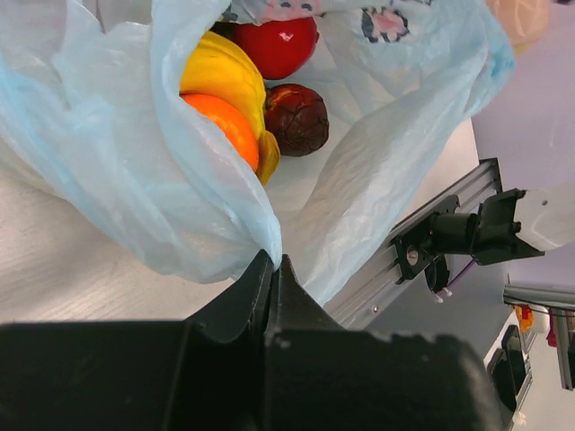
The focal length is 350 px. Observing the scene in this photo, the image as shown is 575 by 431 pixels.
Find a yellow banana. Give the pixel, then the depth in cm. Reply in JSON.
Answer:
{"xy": [219, 72], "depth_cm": 24.4}

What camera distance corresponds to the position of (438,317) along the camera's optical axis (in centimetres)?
56.6

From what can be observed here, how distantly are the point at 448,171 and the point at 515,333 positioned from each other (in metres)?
0.452

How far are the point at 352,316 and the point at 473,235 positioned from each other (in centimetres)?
20.2

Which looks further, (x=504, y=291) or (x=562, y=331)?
(x=562, y=331)

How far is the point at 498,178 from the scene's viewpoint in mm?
740

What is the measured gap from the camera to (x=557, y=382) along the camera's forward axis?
1049 millimetres

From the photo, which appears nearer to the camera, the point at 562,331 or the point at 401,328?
the point at 401,328

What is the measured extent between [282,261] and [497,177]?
76.3cm

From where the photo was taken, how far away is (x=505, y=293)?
0.758 metres

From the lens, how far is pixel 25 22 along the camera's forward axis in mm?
209

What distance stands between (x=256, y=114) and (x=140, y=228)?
0.135 metres

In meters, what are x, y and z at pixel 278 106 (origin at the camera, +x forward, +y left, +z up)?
(0.296, 0.006, 0.095)

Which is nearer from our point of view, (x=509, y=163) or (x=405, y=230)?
(x=405, y=230)

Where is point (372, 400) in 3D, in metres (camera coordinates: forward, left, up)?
(0.029, -0.007, -0.015)

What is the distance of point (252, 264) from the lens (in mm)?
125

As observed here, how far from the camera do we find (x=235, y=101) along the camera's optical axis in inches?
10.13

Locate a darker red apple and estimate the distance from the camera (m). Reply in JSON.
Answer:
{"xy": [296, 118], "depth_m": 0.296}

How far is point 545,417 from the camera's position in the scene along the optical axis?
95.2 cm

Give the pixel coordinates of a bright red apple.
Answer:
(283, 43)
